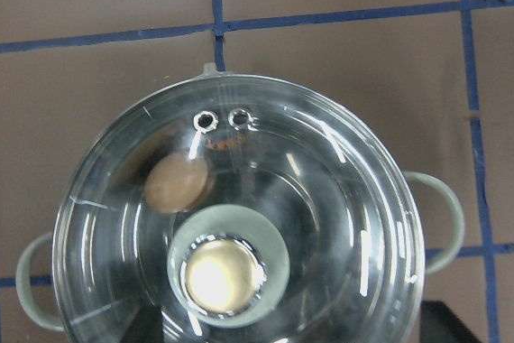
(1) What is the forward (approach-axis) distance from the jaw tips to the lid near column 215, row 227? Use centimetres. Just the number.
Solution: 7
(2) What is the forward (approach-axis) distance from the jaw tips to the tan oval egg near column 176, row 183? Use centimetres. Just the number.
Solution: 19
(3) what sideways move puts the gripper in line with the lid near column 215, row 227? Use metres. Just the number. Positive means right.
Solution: -0.03
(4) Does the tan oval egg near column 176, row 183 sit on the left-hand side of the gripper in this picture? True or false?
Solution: true
